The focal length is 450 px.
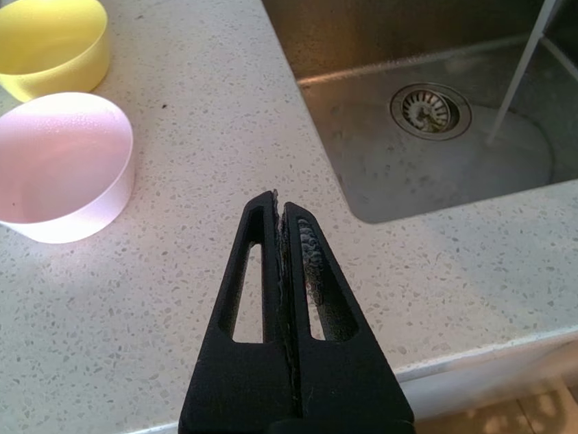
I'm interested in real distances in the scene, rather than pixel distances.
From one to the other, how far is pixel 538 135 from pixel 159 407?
617 mm

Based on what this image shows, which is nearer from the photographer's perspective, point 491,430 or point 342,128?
point 342,128

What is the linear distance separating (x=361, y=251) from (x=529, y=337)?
0.11 metres

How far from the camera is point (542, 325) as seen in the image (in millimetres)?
299

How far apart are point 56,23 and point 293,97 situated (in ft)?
0.82

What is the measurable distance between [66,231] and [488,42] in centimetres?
71.9

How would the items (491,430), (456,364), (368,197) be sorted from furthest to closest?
(491,430), (368,197), (456,364)

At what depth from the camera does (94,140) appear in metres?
0.35

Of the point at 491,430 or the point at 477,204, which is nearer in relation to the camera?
the point at 477,204

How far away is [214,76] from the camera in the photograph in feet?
1.39

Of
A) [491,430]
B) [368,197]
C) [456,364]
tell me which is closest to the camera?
[456,364]

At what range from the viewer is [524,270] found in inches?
12.59

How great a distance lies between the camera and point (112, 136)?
0.35 metres

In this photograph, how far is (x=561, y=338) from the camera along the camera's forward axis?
301 mm

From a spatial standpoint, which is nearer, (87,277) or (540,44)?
(87,277)

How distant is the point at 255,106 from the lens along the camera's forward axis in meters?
0.40

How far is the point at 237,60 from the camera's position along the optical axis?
17.19 inches

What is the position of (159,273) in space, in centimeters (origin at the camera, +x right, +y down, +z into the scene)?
(-9.2, 4.0, 31.0)

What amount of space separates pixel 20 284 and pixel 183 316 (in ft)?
0.40

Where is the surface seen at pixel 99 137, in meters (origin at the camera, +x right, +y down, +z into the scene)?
(-0.155, -0.065, 0.353)

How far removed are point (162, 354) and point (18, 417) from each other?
9.2 centimetres

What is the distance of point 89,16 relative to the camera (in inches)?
16.18

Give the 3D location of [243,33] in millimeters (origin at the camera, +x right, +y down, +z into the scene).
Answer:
(-47, -187, 459)
